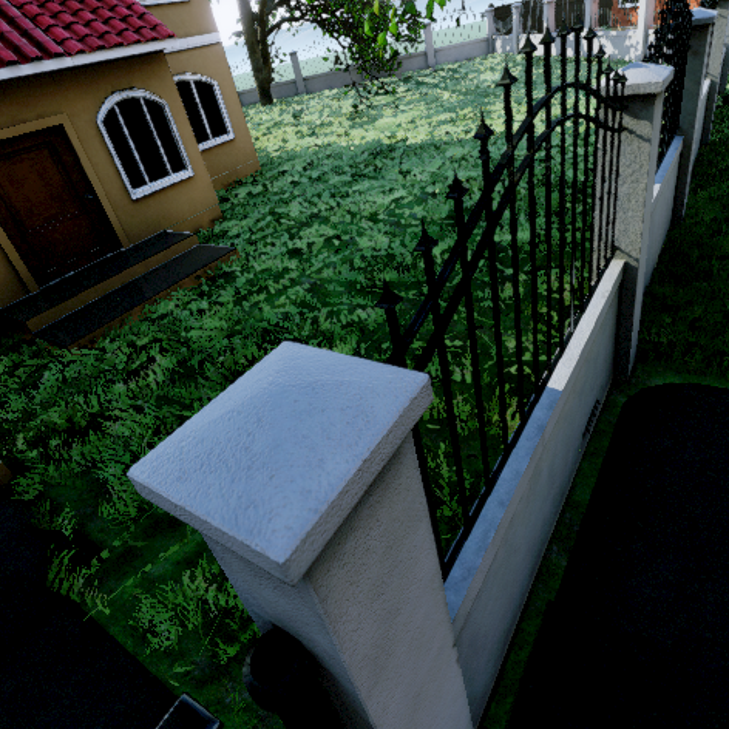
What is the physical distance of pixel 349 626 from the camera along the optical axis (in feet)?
3.54

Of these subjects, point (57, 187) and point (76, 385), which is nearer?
point (76, 385)

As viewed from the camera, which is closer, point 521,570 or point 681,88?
point 521,570

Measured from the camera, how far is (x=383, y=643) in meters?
1.23

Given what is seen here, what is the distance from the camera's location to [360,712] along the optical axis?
4.18ft

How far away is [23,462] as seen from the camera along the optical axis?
515 cm

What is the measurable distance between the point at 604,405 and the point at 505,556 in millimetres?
2343

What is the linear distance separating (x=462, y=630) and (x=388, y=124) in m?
16.4

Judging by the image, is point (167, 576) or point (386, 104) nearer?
point (167, 576)

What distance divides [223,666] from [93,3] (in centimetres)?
974

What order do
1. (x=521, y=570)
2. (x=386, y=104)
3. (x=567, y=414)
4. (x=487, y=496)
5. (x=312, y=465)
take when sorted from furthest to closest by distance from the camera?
(x=386, y=104)
(x=567, y=414)
(x=521, y=570)
(x=487, y=496)
(x=312, y=465)

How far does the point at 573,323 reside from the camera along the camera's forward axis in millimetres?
3031

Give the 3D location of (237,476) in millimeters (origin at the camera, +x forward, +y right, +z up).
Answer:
(899, -223, -195)

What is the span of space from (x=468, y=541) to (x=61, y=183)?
8554 millimetres

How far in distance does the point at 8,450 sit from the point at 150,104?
21.4ft

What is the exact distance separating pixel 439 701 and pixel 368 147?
13.5 meters

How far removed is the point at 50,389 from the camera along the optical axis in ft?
19.2

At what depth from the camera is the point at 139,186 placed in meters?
8.79

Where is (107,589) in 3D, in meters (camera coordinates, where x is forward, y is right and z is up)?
(3.69, -1.80, -1.57)

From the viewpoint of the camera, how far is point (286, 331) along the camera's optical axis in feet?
19.2

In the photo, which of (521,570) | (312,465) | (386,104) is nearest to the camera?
(312,465)

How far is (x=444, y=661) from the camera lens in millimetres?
1630

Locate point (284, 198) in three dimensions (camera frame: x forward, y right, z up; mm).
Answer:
(10477, -1695, 3596)
